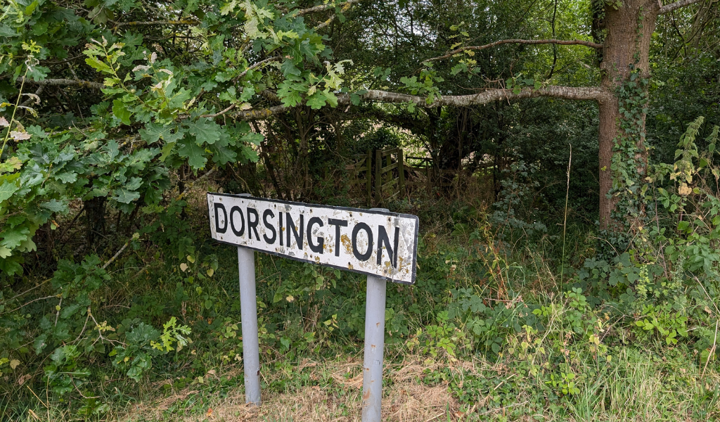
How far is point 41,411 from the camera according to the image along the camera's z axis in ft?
8.91

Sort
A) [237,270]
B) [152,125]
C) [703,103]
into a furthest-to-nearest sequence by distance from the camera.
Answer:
1. [703,103]
2. [237,270]
3. [152,125]

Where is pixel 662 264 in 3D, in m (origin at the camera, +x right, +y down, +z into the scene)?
(2.52, 0.45, 3.66)

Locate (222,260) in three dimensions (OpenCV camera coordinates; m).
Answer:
(-1.57, 0.56, 5.01)

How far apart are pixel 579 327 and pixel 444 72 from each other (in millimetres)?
4559

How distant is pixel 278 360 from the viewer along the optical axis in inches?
131

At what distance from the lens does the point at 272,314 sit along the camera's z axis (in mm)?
3926

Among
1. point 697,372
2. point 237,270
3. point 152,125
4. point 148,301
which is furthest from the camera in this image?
point 237,270

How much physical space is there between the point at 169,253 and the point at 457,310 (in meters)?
2.62

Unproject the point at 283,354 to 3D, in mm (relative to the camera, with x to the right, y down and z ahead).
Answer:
(-589, 1104, 3391)

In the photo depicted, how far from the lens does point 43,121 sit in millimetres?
3039

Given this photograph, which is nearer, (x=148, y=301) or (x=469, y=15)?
(x=148, y=301)

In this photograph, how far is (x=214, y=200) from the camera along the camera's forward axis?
263cm

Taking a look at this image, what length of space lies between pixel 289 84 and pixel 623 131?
372 centimetres

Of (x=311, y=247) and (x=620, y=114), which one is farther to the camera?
(x=620, y=114)

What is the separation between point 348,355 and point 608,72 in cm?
390

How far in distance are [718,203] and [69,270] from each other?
4456 mm

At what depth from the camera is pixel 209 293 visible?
13.7ft

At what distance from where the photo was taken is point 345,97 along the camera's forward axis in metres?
3.96

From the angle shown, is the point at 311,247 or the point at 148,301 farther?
the point at 148,301

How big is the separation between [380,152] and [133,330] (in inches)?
229

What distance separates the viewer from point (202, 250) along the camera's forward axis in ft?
17.1

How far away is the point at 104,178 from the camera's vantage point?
6.66 ft
